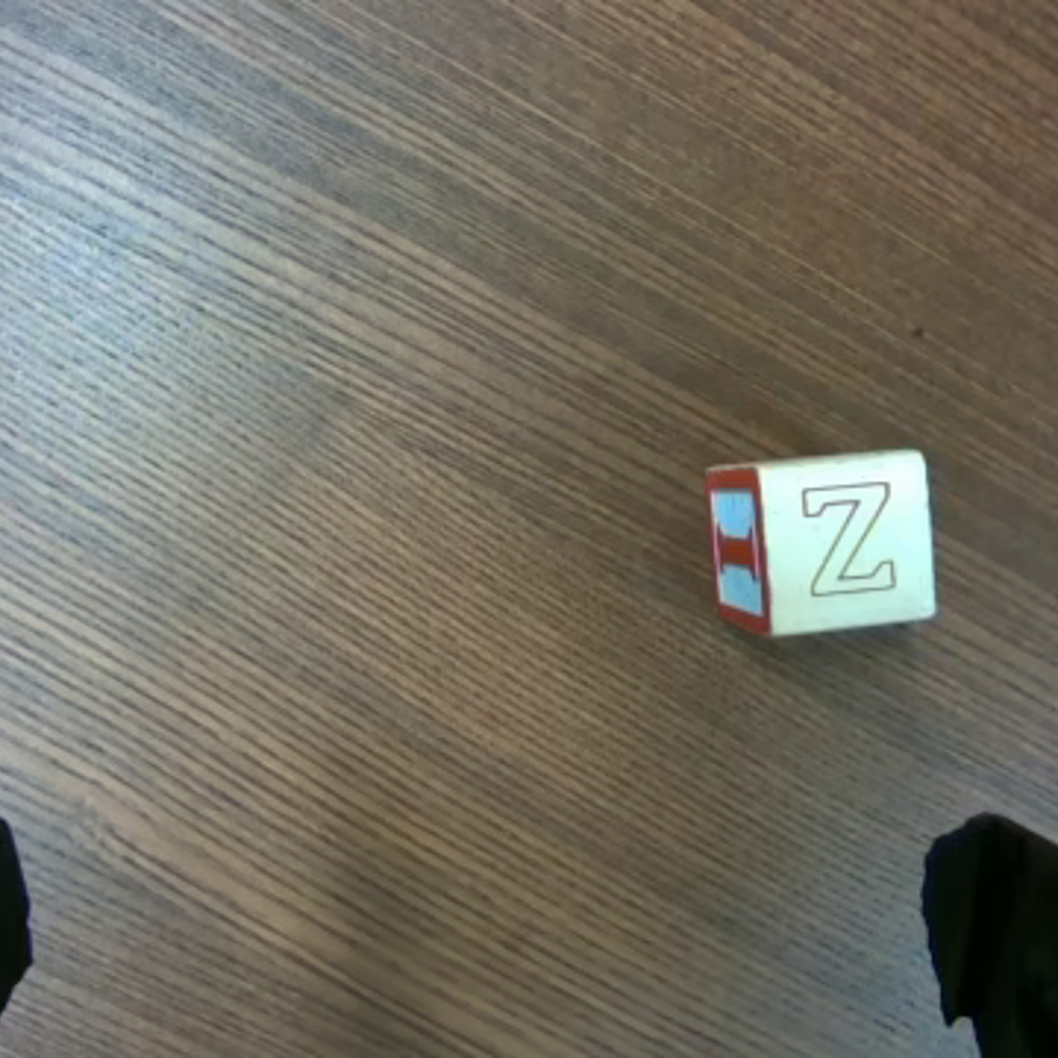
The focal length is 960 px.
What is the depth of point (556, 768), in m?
0.192
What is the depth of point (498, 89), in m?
0.187
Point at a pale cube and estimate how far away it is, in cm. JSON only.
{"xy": [821, 518], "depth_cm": 16.3}
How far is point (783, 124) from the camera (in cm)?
19.2
